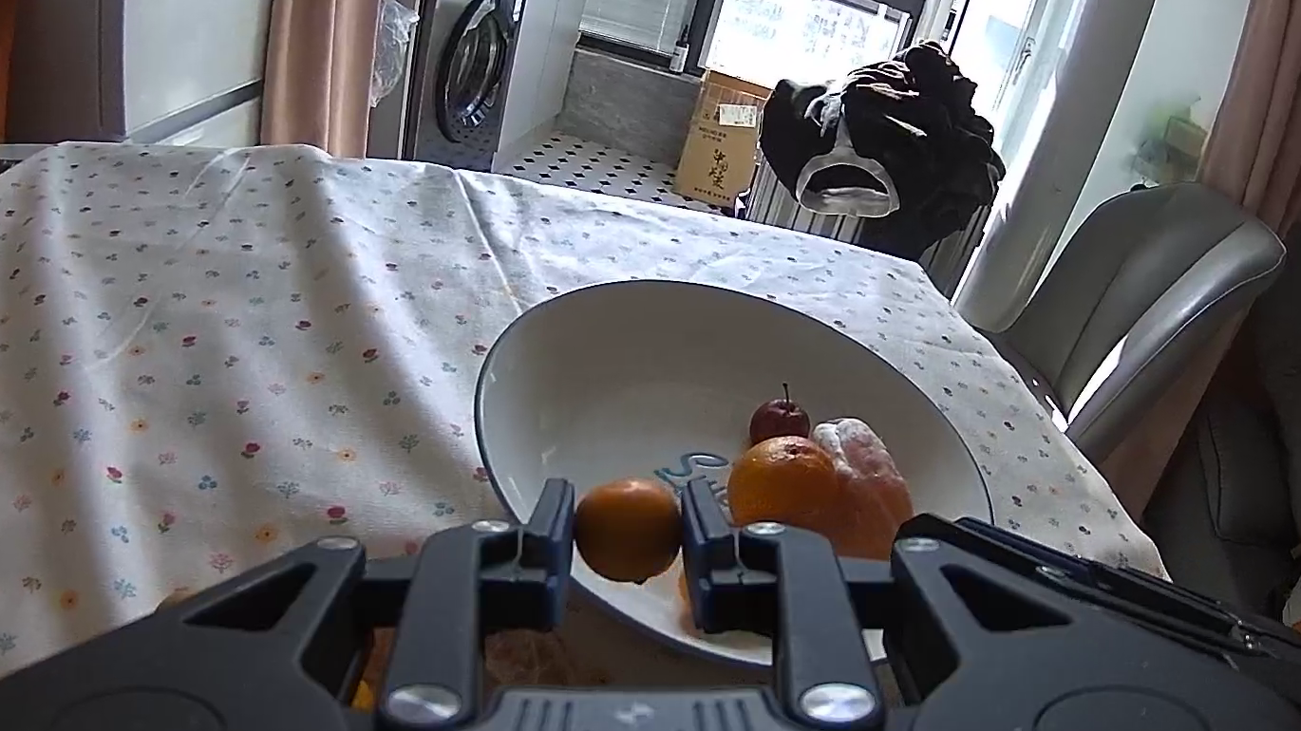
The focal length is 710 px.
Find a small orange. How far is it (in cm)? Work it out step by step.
Position in the image: (625, 520)
Opposite edges: (627, 479), (627, 581)
Apparent size = 581 - 479 = 102 px
True size ≈ 2.1 cm
Depth = focal length · true size / apparent size = 710 · 2.1 / 102 = 14.6 cm
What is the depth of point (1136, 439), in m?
1.020
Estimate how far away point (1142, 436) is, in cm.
101.7
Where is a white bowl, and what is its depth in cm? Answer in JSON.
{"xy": [650, 375], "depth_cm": 31.9}
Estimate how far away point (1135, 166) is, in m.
1.060
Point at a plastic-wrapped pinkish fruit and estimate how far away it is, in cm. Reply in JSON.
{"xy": [877, 503], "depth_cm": 24.4}
